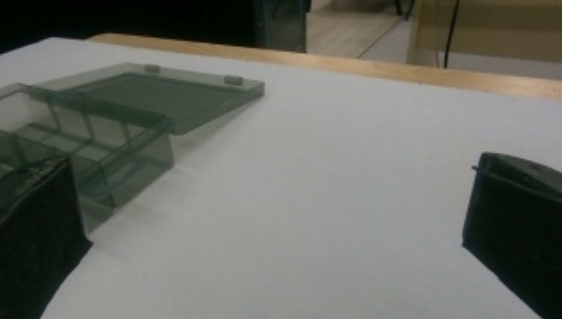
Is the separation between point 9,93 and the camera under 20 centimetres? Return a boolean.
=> False
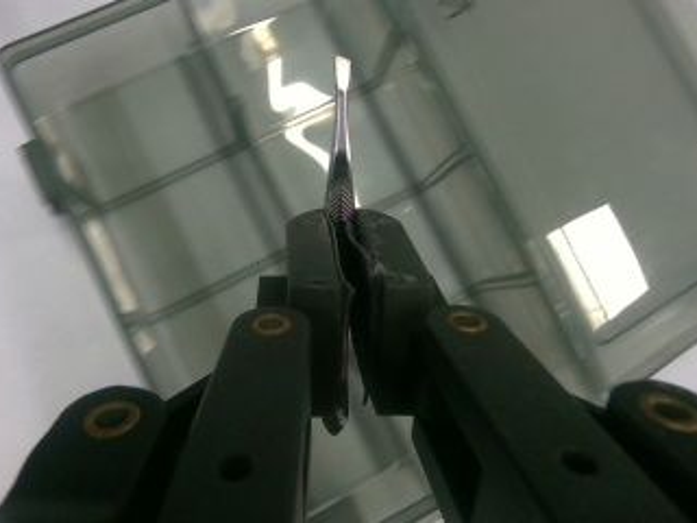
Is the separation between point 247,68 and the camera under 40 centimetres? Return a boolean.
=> True
